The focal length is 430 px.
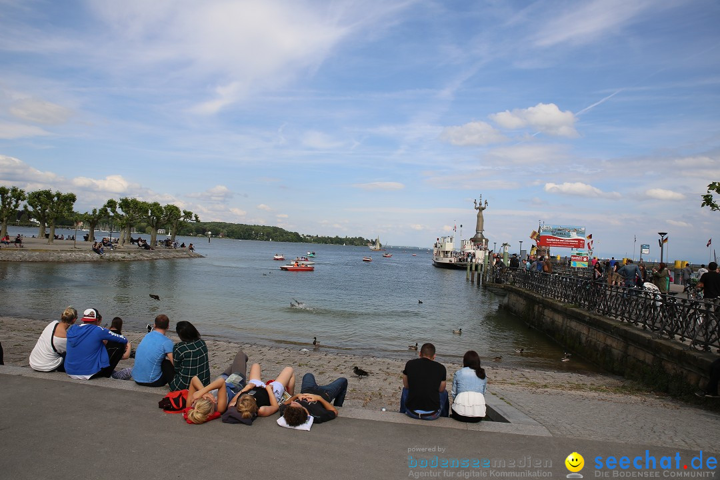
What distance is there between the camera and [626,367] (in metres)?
12.0

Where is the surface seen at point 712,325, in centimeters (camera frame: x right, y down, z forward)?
(723, 176, 880)

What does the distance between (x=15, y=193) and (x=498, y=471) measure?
60213mm

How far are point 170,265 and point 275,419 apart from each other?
56.4m

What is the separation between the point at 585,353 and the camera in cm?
1545

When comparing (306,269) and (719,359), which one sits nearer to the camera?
(719,359)

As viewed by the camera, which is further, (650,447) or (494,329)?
(494,329)

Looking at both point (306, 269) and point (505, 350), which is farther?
point (306, 269)

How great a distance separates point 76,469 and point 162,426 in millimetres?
1141

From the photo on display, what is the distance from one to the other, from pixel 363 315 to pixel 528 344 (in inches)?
390

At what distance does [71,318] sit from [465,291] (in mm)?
43921

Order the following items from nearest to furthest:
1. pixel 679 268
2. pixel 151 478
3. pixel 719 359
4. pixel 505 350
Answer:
pixel 151 478, pixel 719 359, pixel 505 350, pixel 679 268

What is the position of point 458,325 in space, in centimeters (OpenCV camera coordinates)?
(548, 478, 2392)

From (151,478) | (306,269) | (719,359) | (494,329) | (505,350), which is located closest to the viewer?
(151,478)

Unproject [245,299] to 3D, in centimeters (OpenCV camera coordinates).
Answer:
(-813, 420, 3052)

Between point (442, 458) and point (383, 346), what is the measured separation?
1314 cm

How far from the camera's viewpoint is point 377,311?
93.4 feet

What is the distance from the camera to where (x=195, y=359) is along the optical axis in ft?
20.5

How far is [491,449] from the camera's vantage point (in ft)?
16.1

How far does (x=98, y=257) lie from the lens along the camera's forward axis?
4912cm

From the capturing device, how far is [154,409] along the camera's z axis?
571 cm

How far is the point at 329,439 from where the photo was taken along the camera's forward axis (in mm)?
4996

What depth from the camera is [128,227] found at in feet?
233
